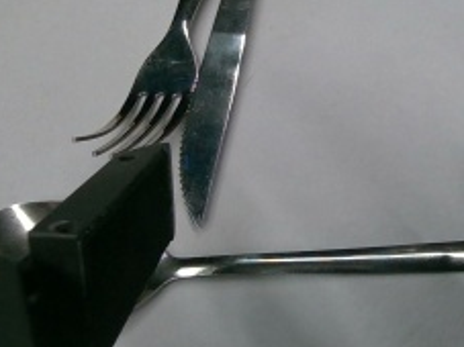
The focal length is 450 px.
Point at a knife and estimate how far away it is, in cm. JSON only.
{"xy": [207, 115], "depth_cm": 14.9}
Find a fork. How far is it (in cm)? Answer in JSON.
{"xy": [148, 119], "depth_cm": 15.1}
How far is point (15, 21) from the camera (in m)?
0.190
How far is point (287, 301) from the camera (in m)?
0.116
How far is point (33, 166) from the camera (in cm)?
14.6
